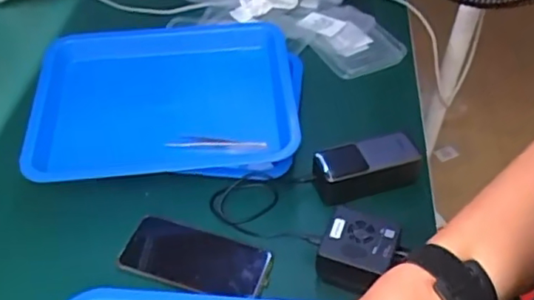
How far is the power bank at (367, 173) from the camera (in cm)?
70.8
